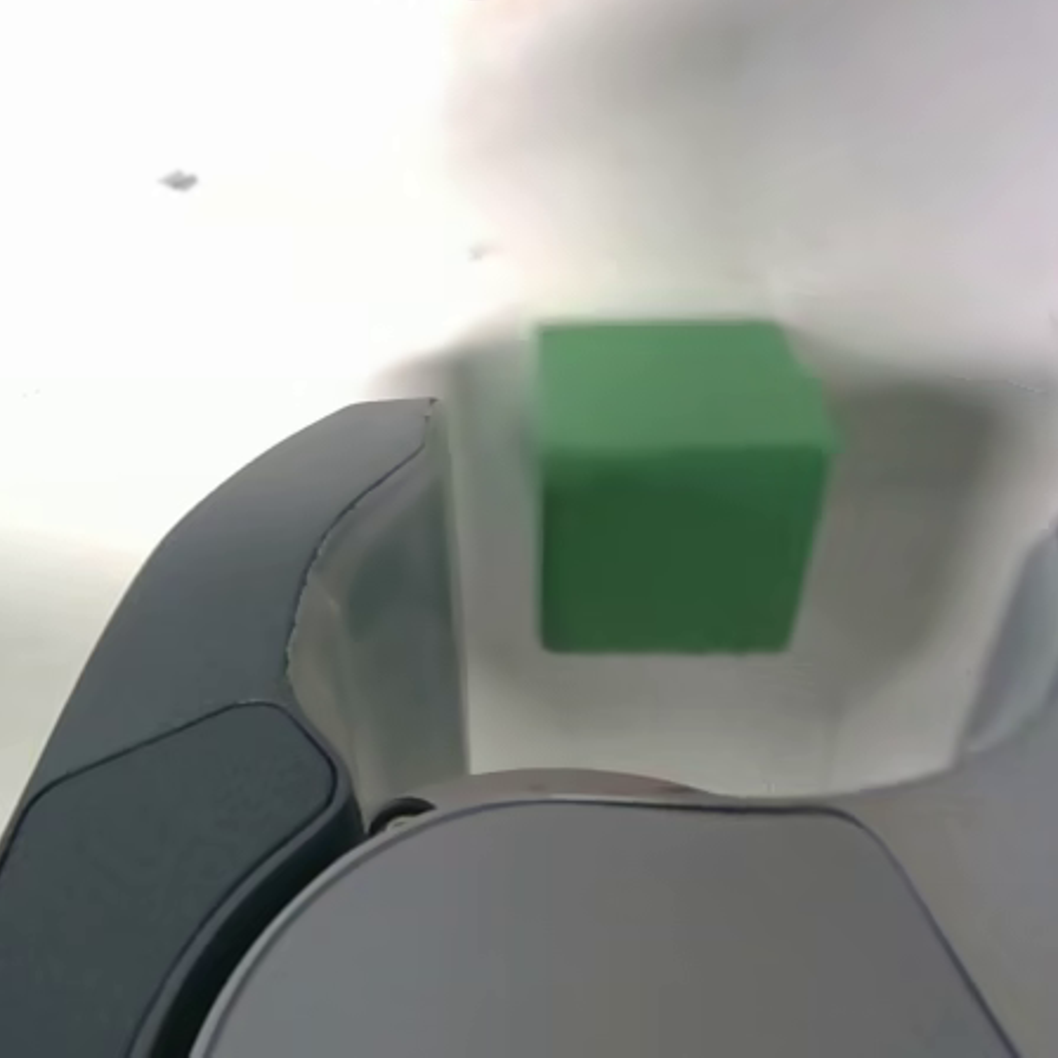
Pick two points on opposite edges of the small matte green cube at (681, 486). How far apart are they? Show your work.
Real span ~ 3.7 cm
Endpoints: (541, 486), (825, 486)
Span in pixels = 825 - 541 = 284 px
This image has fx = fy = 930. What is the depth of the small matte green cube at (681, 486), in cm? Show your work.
Depth = focal length * real span / span in pixels = 930 * 3.7 / 284 = 12.1 cm
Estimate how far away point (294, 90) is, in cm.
13.9
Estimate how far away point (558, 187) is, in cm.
14.4
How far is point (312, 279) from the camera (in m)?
0.156
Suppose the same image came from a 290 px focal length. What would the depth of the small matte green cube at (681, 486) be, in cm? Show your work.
Depth = focal length * real span / span in pixels = 290 * 3.7 / 284 = 3.8 cm
